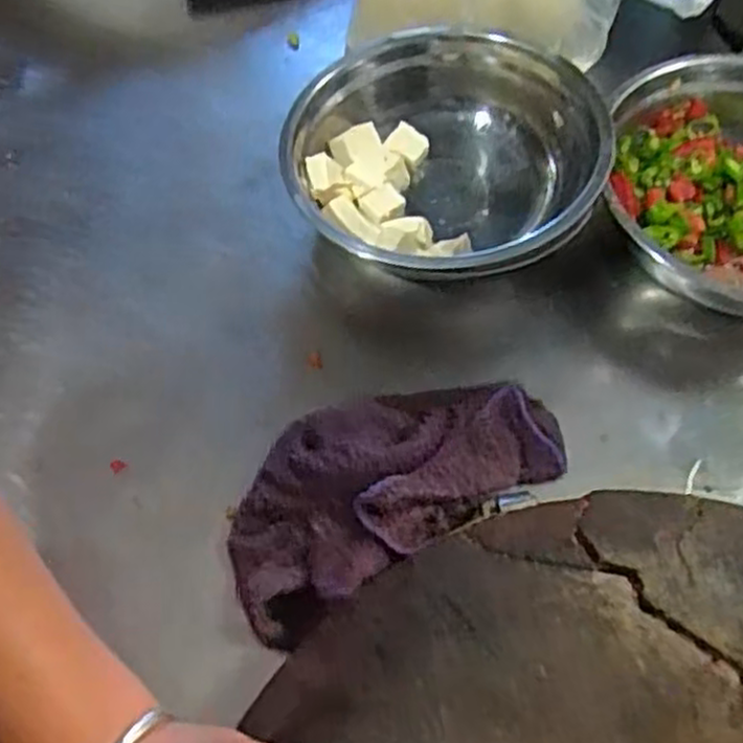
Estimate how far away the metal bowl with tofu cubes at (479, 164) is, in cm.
52.2
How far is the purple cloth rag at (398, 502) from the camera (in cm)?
42.7
